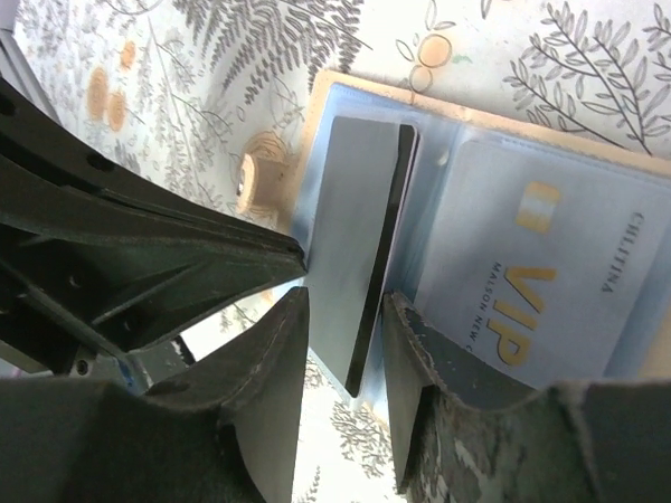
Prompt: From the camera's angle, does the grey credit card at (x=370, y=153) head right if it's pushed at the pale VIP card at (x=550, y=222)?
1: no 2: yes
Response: 2

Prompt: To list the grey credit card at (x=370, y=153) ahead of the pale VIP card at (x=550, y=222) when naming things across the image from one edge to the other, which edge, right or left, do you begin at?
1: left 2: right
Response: 1

